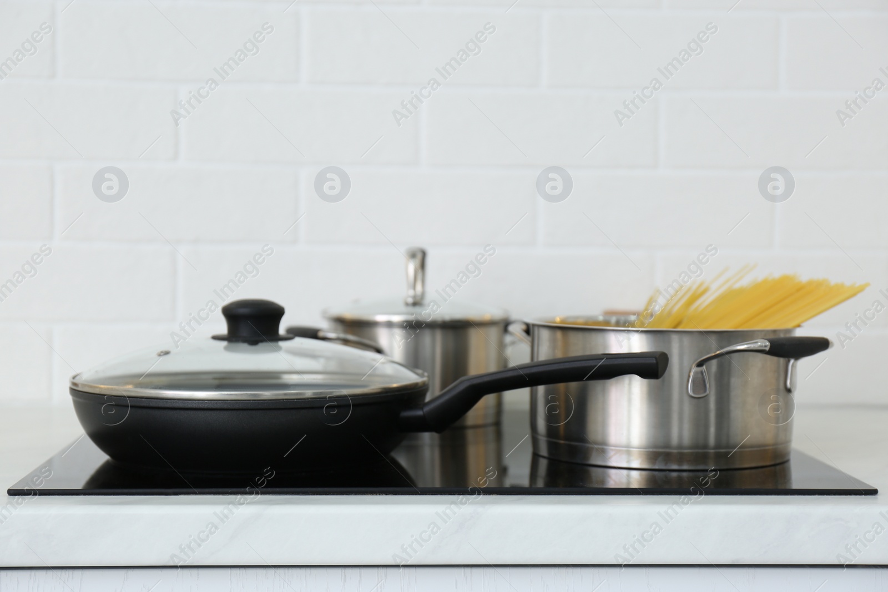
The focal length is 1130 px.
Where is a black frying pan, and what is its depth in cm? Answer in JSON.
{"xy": [310, 421], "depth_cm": 76.5}
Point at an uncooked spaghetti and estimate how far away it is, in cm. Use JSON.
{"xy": [746, 303], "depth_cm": 87.7}
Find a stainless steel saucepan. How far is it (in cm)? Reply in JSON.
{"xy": [675, 408], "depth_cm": 80.9}
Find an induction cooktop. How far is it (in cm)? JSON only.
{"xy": [436, 473], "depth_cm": 80.7}
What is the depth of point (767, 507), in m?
0.724
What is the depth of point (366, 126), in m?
1.159
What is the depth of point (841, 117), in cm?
117.2
